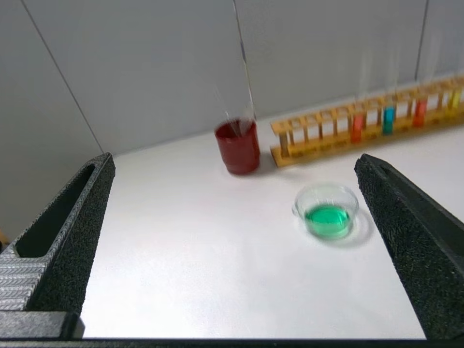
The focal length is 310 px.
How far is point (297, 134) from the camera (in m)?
0.67
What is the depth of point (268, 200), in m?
0.54
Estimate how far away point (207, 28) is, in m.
0.65
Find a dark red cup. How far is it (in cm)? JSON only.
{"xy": [239, 150], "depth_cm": 58.2}
